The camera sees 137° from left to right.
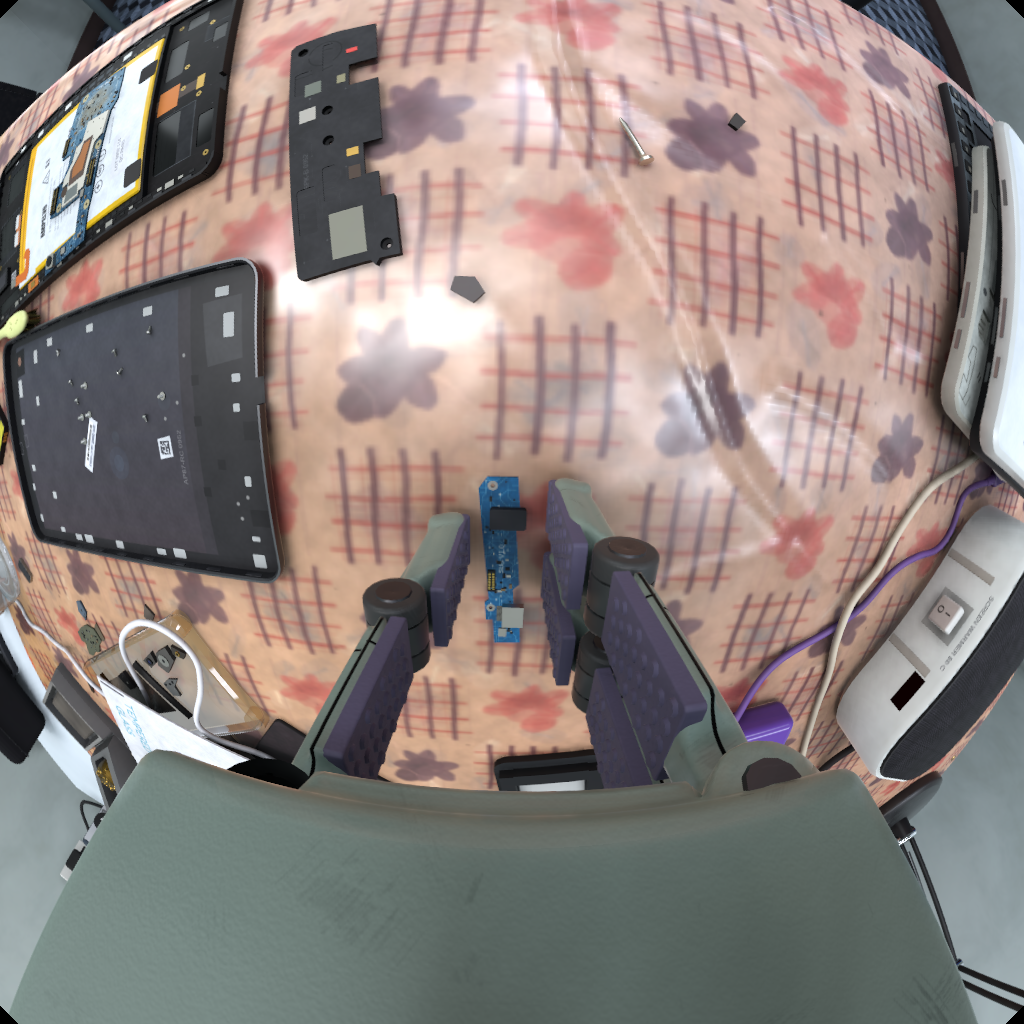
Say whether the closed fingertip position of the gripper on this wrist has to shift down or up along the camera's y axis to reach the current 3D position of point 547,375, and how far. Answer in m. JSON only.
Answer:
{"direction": "up", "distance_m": 0.059}

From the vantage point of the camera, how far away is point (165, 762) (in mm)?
30

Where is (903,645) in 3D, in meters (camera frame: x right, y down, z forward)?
(0.215, 0.073, 0.158)

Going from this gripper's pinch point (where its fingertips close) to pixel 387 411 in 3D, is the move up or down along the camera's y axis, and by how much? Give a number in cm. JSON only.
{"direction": "up", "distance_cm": 4.9}

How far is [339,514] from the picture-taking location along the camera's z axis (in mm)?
149

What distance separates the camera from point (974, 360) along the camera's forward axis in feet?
0.33

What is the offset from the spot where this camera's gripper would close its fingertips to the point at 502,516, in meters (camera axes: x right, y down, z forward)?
(-0.002, -0.014, 0.016)

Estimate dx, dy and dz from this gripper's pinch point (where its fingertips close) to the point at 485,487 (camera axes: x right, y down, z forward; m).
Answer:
(-0.007, -0.024, 0.015)

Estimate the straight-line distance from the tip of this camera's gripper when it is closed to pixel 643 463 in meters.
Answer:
0.06

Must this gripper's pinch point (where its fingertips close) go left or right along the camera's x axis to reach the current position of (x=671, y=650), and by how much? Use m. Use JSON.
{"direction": "right", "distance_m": 0.026}

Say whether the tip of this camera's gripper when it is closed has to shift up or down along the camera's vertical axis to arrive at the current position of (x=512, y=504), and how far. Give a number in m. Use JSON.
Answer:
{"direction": "up", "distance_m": 0.019}

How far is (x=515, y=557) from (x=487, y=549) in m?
0.01

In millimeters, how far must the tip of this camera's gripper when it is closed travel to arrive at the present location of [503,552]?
24

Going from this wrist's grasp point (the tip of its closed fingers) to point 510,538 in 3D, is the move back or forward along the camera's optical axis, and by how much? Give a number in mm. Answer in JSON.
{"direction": "forward", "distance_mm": 22}

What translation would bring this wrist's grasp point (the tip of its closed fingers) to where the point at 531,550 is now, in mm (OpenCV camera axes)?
(9, -2, 25)

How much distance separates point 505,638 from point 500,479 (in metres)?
0.07

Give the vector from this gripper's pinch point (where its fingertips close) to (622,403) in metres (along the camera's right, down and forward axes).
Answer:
(0.038, -0.052, 0.005)

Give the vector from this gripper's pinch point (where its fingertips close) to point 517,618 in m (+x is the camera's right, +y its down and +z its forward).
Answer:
(0.004, 0.025, 0.031)

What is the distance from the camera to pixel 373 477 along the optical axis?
14.4 cm
